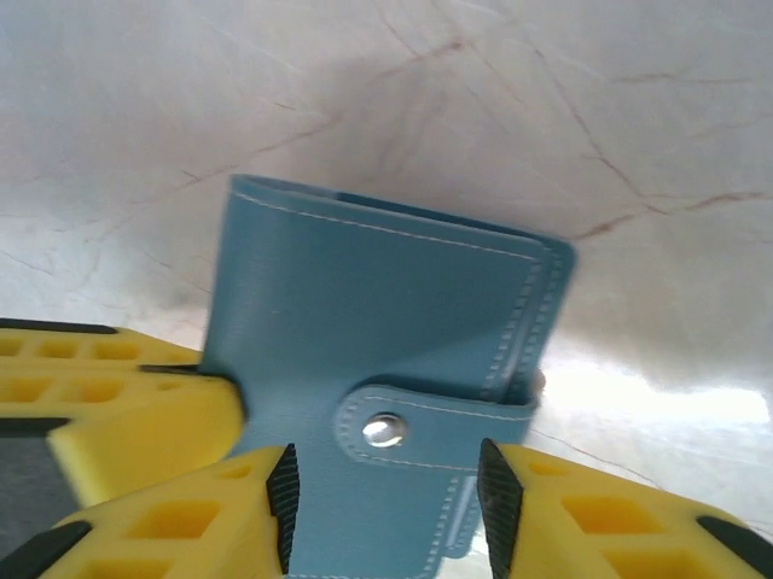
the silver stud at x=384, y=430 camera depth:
4.4 inches.
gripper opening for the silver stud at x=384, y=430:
0.4 inches.
